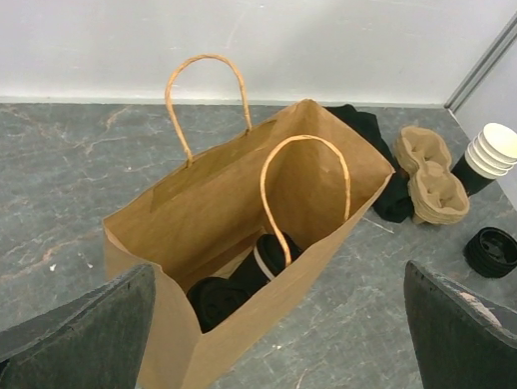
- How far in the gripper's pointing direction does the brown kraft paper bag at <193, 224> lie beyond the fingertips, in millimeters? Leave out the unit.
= 212
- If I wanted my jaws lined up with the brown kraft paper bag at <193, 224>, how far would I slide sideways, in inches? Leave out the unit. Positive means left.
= 4
